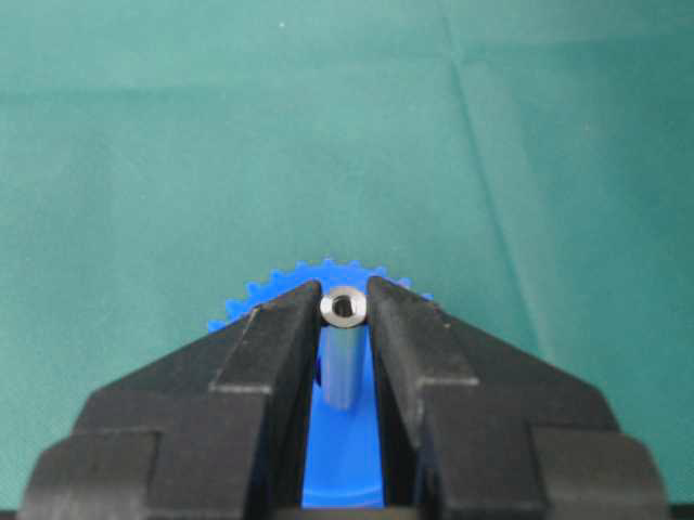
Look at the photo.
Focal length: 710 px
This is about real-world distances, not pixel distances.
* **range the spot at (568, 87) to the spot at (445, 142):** 0.062 meters.
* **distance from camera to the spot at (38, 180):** 0.270 meters.
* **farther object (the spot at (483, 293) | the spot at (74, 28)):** The spot at (74, 28).
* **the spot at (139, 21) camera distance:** 0.306 meters.
